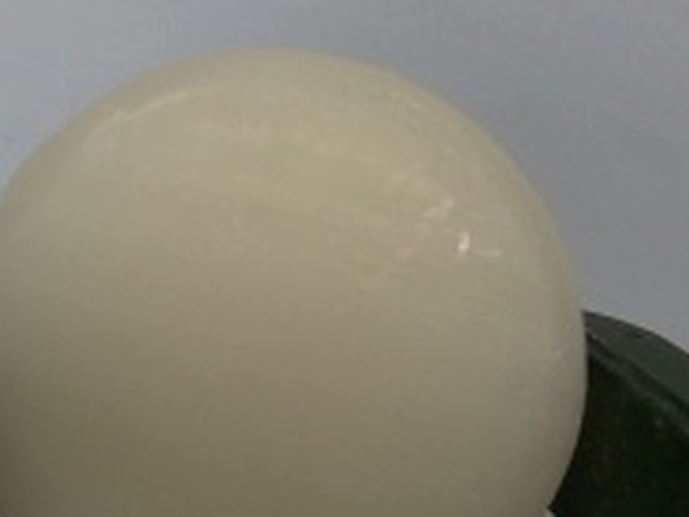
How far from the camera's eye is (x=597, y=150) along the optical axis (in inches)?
5.70

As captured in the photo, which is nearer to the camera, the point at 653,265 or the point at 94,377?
the point at 94,377

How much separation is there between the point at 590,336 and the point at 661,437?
17 millimetres

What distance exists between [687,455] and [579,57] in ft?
0.284

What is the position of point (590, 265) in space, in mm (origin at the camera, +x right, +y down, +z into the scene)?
(39, 2, 142)

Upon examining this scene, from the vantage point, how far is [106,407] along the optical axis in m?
0.077

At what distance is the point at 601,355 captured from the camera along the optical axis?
9.2 cm

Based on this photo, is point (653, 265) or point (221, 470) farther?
point (653, 265)

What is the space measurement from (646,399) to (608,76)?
0.078 m

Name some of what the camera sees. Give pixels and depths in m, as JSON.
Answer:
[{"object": "cream-white ball", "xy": [273, 355], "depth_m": 0.077}]

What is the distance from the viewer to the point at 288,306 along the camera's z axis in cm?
7.7

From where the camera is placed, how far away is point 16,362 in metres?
0.078

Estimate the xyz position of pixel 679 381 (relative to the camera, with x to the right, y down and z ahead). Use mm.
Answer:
(32, 12, 86)

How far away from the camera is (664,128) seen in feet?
0.480

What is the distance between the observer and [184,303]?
0.249ft

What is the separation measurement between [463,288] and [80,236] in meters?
0.037

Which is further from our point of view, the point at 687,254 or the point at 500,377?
the point at 687,254

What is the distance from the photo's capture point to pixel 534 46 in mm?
147
